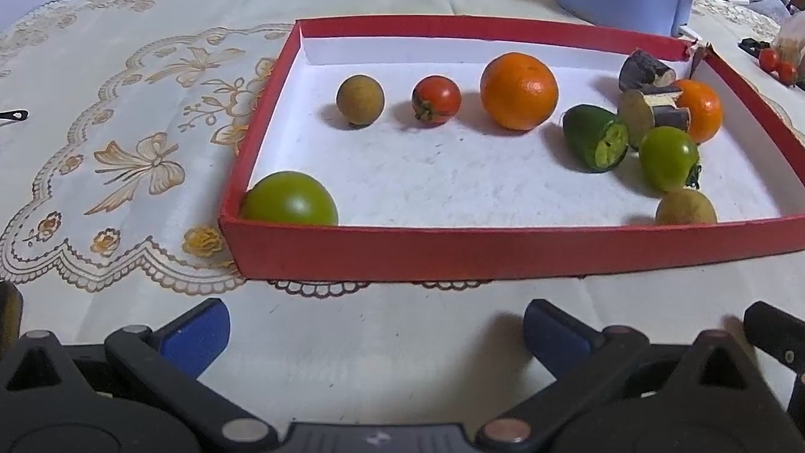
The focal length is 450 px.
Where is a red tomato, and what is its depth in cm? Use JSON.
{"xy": [435, 99], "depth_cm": 22.6}
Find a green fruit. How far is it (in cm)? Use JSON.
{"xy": [285, 197], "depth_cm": 15.8}
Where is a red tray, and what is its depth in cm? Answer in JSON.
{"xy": [461, 200], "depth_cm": 19.9}
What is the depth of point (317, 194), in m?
0.164
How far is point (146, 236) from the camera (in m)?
0.184
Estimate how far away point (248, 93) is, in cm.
27.4
